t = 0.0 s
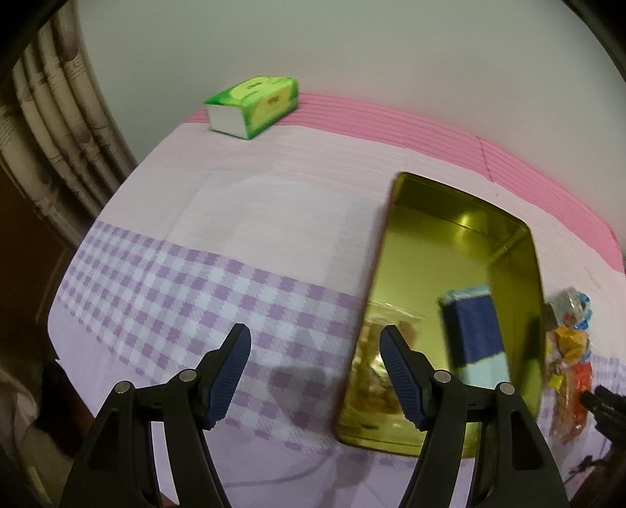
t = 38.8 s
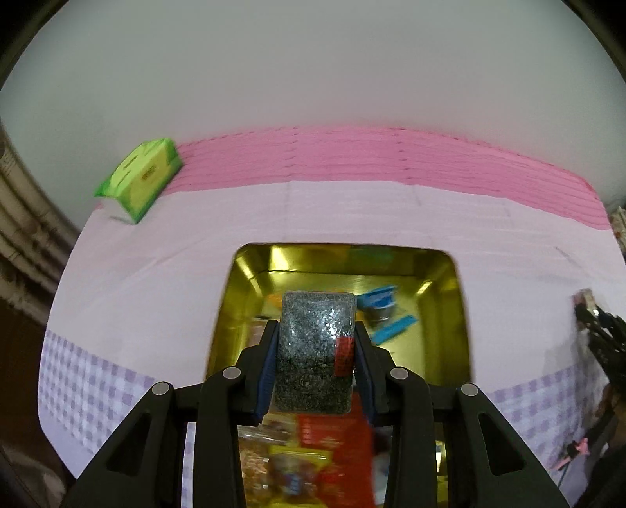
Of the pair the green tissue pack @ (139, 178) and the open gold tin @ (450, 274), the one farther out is the green tissue pack.
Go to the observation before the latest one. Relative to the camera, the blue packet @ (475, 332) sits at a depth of 16.4 centimetres.
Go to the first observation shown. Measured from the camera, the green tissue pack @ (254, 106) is 28.4 centimetres away.
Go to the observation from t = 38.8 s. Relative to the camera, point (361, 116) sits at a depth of 33.1 centimetres.
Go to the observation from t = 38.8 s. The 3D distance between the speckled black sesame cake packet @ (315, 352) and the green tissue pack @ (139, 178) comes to 33.2 centimetres.
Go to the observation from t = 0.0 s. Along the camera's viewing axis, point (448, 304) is 18.6 centimetres out.
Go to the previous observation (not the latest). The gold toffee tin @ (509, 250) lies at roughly 21.6 centimetres from the camera.
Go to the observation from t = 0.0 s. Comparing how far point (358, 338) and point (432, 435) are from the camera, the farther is point (358, 338).
